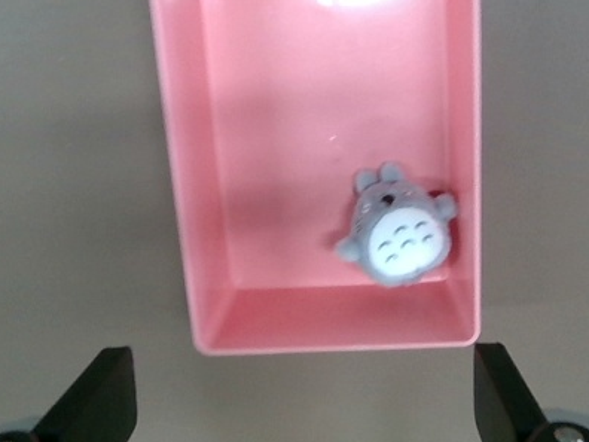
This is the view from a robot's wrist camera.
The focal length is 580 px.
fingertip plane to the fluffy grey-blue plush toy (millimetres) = 323
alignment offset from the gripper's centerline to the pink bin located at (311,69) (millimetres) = 14 left / 86 up
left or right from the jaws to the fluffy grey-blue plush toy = right
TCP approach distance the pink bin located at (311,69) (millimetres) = 378
